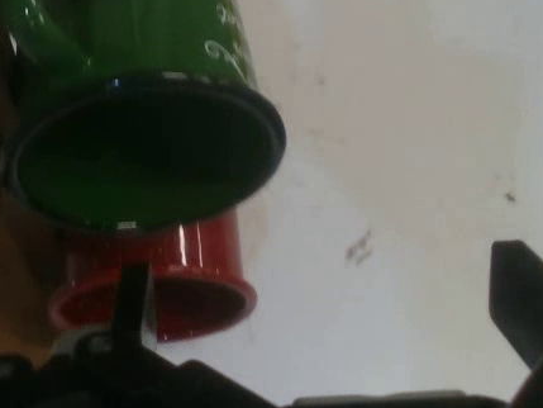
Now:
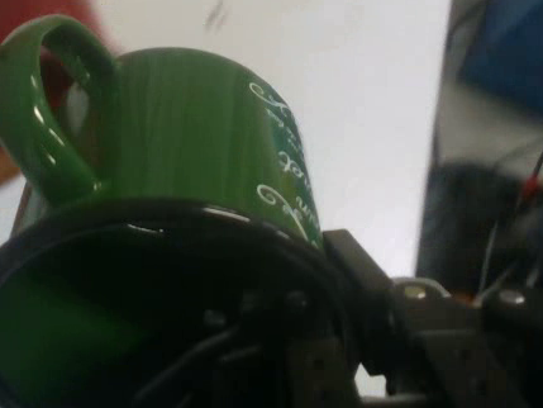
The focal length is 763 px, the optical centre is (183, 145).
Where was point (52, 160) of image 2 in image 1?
moved
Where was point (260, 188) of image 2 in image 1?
moved
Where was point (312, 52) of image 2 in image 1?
[456, 325]
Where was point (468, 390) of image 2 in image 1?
on the gripper
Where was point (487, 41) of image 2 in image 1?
out of view
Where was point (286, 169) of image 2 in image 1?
moved
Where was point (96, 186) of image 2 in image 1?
moved
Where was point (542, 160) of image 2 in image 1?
out of view
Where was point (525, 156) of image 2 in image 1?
out of view
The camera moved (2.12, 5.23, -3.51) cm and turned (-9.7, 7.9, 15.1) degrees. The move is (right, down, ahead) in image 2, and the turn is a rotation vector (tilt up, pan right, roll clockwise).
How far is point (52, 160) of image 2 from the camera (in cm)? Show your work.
Match in image 1: it moved, so can't triangulate
Depth ≈ 13.9 cm
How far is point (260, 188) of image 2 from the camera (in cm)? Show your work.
Match in image 1: it moved, so can't triangulate
Depth ≈ 15.3 cm
